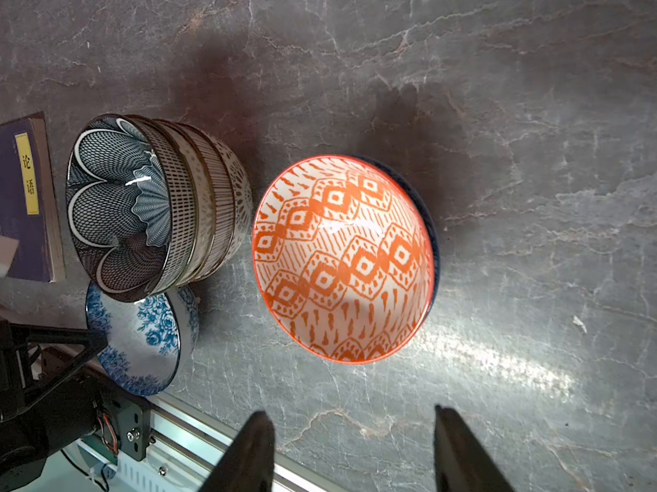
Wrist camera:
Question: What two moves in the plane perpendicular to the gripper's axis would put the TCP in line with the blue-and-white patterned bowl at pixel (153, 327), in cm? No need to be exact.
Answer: 20 cm left / 17 cm down.

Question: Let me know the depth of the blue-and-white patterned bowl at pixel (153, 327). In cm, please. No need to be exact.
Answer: About 38 cm.

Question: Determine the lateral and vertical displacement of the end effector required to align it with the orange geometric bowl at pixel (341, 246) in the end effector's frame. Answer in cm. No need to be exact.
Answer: 1 cm left / 5 cm down.

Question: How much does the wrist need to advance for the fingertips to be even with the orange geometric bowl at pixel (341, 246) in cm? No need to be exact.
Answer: About 17 cm.

